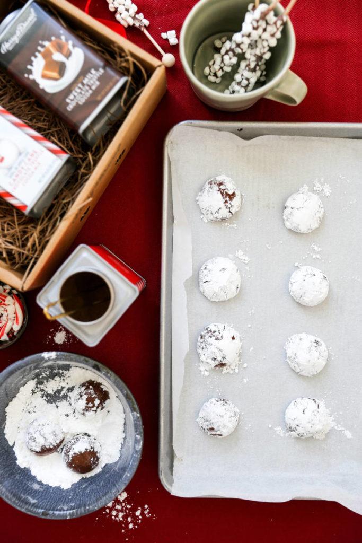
(1) I want to know how far the wooden skewer stick at <165, 55> is from the surface at <354, 94>. I need it in meters. Digits only.
Solution: 0.199
(2) What's the straight distance from the cracked chocolate dough ball at <219, 348> over to the peppermint candy tin at <90, 292> (meters)? Digits only.
Solution: 0.139
(3) depth of the wooden skewer stick at <165, 55>
I need it in meters. Digits only.
Solution: 0.708
(4) Camera-to-marshmallow skewer at <257, 58> range (meters)? Digits only.
Solution: 0.647
(5) Guess how far the cracked chocolate dough ball at <219, 348> is from the lens. I need it in meters. Digits only.
Solution: 0.689
(6) Depth to the peppermint candy tin at <90, 292>, please. I need it in meters. Digits only.
Solution: 0.651
(7) distance camera the mug handle
I need it in meters. Digits only.
Solution: 0.650
